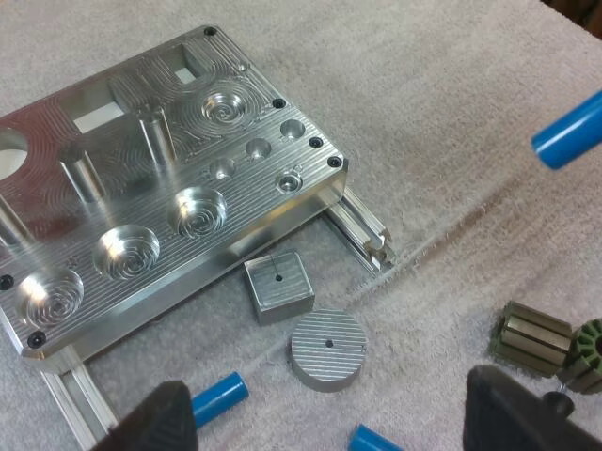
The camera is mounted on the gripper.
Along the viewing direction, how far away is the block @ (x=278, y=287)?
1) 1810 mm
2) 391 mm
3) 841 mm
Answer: 2
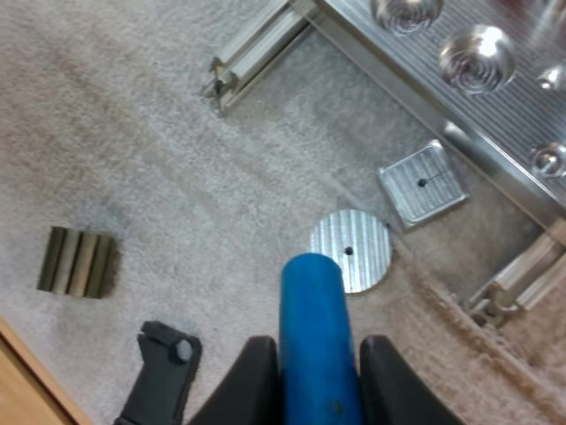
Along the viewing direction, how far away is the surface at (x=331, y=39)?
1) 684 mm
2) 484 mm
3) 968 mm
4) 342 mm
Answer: 4
